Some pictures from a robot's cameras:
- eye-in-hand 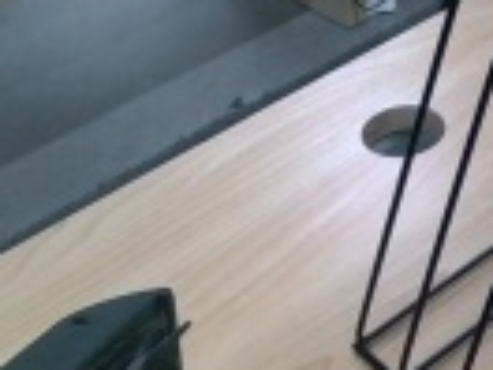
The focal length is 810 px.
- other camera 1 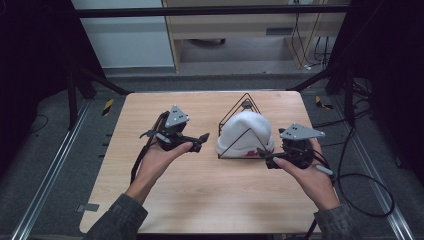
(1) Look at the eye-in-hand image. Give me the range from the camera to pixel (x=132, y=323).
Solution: Pixel (x=132, y=323) lies at roughly 0.089 m from the camera.
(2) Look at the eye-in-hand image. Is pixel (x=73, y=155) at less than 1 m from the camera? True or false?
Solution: false
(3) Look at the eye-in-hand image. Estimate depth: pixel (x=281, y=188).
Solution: Along the camera's viewing axis, pixel (x=281, y=188) is 0.463 m out.
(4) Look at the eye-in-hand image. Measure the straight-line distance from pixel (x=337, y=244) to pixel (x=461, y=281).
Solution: As the crow flies, pixel (x=337, y=244) to pixel (x=461, y=281) is 0.070 m.
